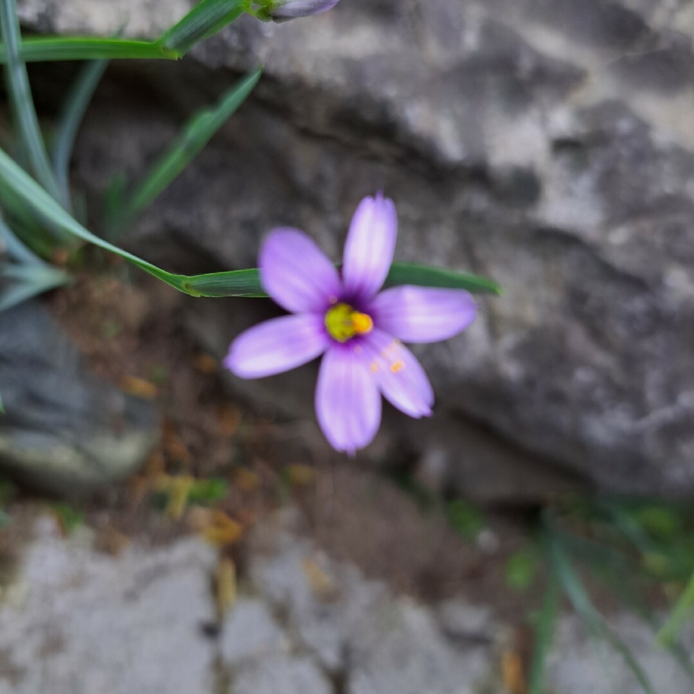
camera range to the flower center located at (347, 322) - 10 cm
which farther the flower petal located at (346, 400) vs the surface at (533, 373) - the surface at (533, 373)
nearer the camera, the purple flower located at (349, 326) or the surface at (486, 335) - the purple flower located at (349, 326)
